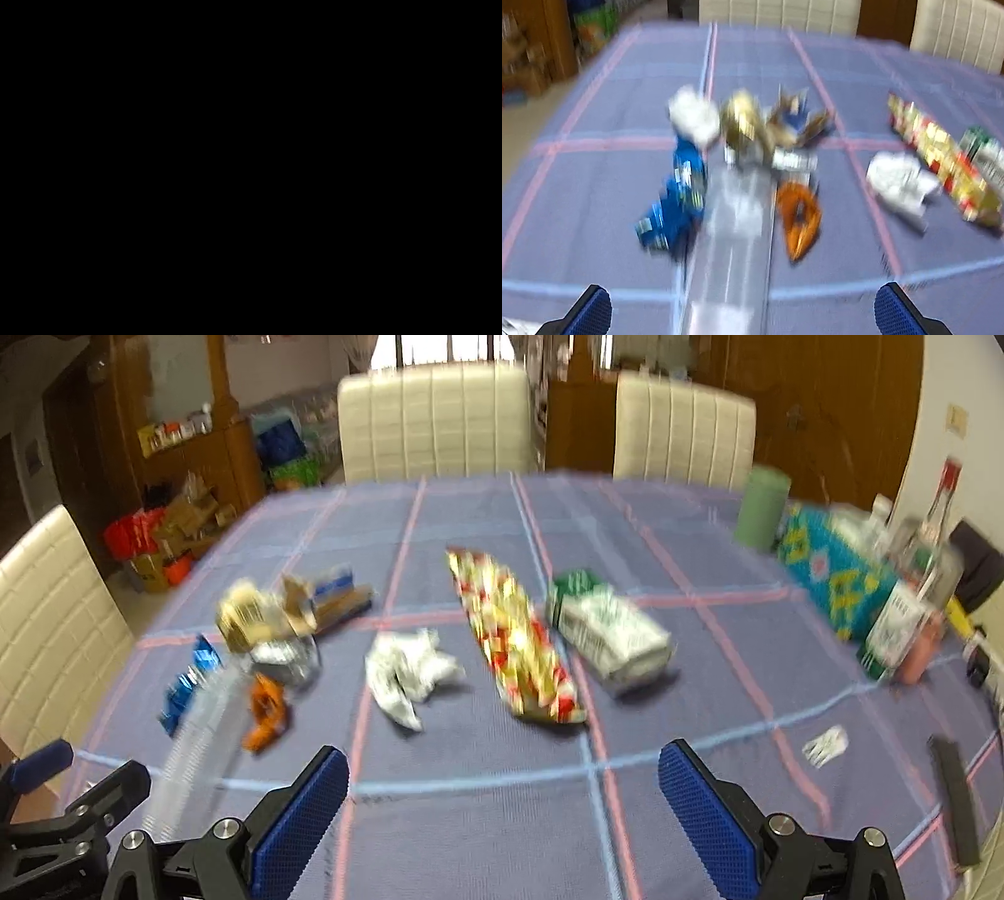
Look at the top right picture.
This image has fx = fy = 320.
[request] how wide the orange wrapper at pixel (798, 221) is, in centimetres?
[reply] roughly 3.1 cm
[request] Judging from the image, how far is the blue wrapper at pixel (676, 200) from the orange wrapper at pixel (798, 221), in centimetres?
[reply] Straight line: 8.9 cm.
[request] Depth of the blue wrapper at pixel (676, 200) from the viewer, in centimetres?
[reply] It's 21.1 cm away.
